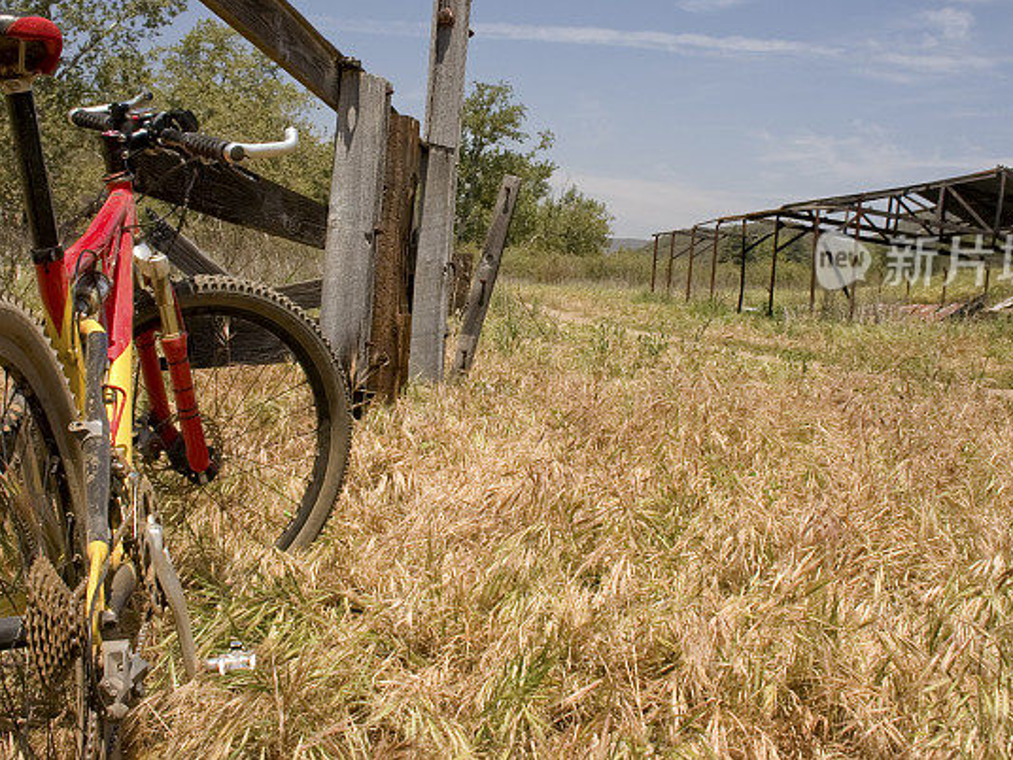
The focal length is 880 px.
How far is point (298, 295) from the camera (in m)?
4.074
